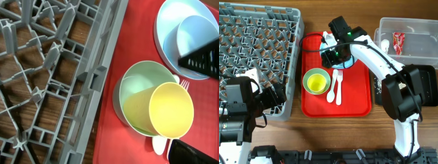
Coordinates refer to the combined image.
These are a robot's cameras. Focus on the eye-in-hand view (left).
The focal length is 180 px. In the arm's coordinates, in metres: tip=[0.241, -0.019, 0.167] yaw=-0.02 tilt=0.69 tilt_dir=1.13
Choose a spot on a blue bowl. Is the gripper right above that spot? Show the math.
Blue bowl: at (170, 24)
Spot straight below the gripper: (44, 127)
Offset right in the picture ≈ 0.250 m
Offset up in the picture ≈ 0.210 m
Picture right, in the arm's axes = (cos(yaw), sin(yaw)) = (cos(-0.02), sin(-0.02)) = (1.000, -0.020)
Picture up, in the arm's axes = (-sin(yaw), cos(yaw)) = (0.020, 1.000)
Move = offset right · picture right + offset up · picture up = 0.250 · (1.000, -0.020) + 0.210 · (0.020, 1.000) = (0.254, 0.205) m
Goal = tip + move = (0.241, -0.019) + (0.254, 0.205) = (0.495, 0.186) m
Distance to move = √(0.254² + 0.205²) = 0.326 m
Lined up (within 0.02 m)? 0.326 ≥ 0.02, so no
